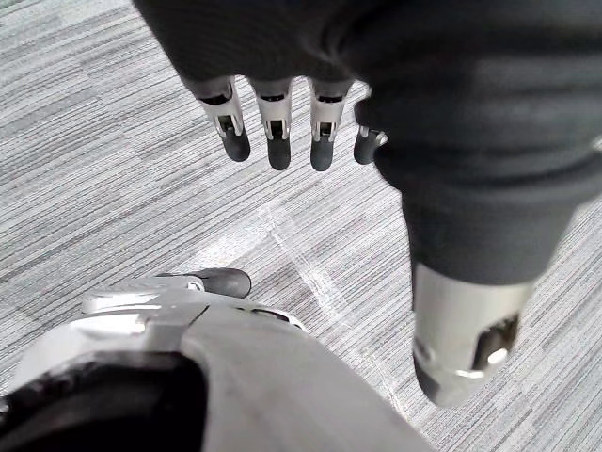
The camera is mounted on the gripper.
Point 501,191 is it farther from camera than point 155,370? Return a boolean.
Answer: False
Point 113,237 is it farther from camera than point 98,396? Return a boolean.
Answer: True
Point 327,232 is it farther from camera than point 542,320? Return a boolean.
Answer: False
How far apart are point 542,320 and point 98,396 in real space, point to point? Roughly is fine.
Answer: 98 centimeters
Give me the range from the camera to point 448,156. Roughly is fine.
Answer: 6 centimeters
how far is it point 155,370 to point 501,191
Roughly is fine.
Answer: 16 centimeters
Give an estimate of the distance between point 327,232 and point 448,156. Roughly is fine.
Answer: 56 centimeters
